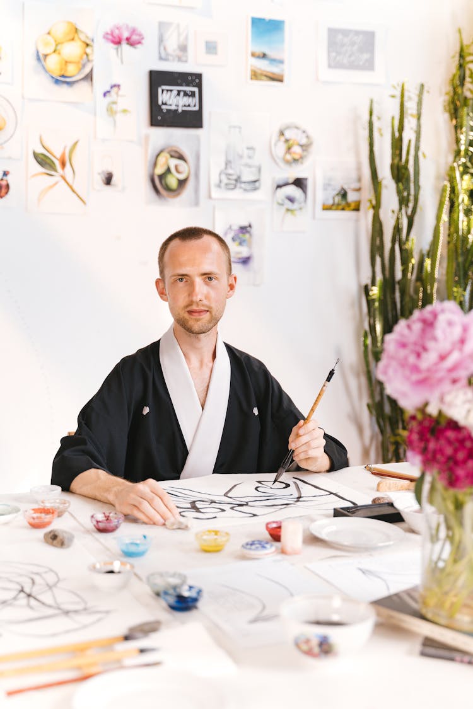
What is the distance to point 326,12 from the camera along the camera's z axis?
11.1 feet

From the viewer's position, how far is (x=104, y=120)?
311 cm

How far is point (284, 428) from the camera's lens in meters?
2.35

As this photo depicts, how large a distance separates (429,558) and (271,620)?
0.24 m

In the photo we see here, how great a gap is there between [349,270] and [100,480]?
6.76 feet

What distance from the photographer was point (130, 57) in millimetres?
3121

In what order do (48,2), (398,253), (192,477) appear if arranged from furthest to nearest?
1. (398,253)
2. (48,2)
3. (192,477)

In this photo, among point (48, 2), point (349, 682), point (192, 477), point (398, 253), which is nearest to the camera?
point (349, 682)

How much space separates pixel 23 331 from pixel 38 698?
2321 mm

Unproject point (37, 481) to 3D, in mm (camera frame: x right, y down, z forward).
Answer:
(-817, 520, 3121)

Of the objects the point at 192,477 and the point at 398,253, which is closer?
the point at 192,477

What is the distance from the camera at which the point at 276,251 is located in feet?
11.1

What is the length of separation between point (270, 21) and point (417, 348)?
8.91 feet

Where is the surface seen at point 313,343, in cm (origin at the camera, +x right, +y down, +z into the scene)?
(35, -5, 349)

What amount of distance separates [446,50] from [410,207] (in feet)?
2.49

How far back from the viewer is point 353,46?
3412mm

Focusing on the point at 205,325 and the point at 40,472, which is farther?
the point at 40,472

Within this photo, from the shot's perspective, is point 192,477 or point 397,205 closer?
point 192,477

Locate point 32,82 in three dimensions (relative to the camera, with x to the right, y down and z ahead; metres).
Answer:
(-0.81, -1.08, 3.01)

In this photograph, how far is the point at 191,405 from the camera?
87.5 inches

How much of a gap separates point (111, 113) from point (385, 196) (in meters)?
1.30

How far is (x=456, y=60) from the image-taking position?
11.7 feet

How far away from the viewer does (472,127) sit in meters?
3.50
